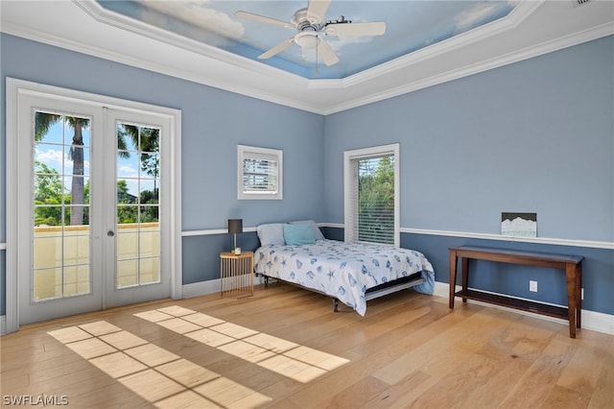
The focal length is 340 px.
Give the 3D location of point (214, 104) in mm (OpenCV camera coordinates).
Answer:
(-1312, -1421, 4754)

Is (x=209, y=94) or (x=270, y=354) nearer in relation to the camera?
(x=270, y=354)

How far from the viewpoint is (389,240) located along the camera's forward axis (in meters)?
5.30

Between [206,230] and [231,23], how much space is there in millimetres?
2599

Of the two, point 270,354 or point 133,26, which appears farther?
point 133,26

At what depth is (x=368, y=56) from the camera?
4.50 m

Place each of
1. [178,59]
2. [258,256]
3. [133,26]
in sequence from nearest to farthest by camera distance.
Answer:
[133,26]
[178,59]
[258,256]

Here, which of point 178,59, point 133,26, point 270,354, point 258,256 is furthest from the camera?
point 258,256

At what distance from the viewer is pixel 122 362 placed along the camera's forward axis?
2.63 m

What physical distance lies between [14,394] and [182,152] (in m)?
2.96

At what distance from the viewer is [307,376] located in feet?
8.02

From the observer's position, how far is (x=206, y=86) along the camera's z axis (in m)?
4.67

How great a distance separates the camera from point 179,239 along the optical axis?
437 cm

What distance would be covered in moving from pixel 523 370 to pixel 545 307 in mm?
1199

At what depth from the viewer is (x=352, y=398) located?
217 centimetres

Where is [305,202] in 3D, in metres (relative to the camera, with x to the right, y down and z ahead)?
(-0.03, -0.04, 5.92)

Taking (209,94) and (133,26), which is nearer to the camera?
(133,26)

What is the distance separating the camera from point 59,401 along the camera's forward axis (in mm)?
2125

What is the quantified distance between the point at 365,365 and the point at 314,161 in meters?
4.02

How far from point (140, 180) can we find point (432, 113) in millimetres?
3953

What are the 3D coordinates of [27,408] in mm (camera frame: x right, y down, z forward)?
(-1719, 1253, 2062)

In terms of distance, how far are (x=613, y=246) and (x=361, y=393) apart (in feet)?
9.58

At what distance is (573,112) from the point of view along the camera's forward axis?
138 inches
